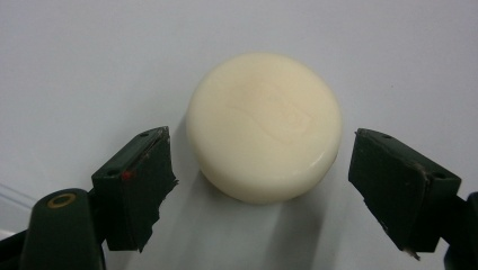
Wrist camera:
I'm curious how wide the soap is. 6 centimetres.
